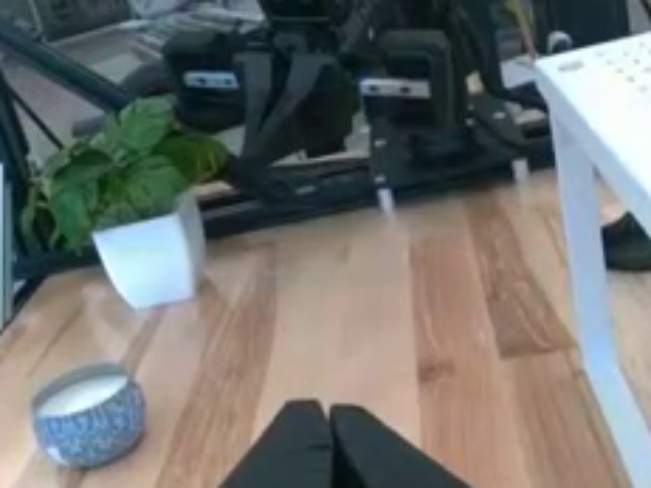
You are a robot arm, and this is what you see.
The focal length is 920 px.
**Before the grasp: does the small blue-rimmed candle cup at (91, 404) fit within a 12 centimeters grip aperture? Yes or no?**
Yes

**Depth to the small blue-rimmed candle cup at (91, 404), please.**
Its depth is about 47.8 centimeters.

